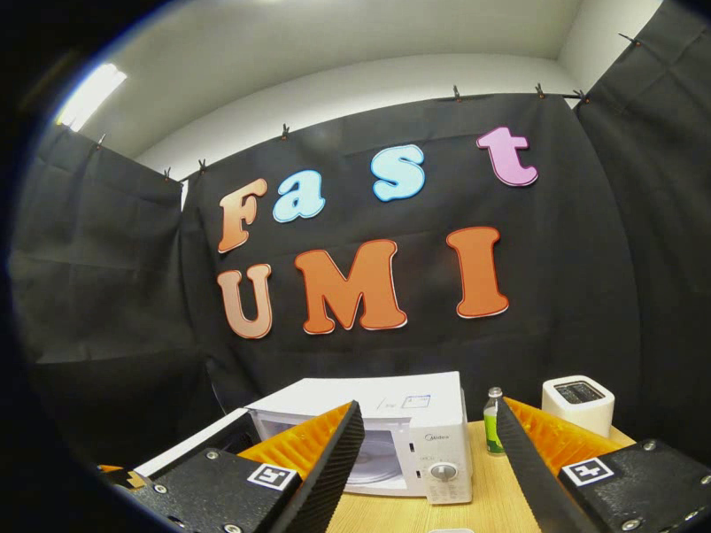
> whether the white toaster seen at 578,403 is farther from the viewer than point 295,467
yep
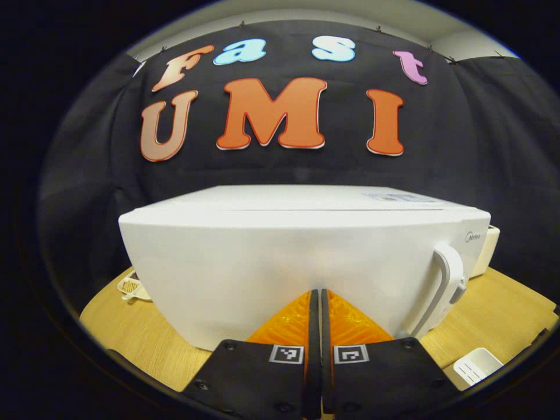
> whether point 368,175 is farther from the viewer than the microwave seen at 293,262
yep
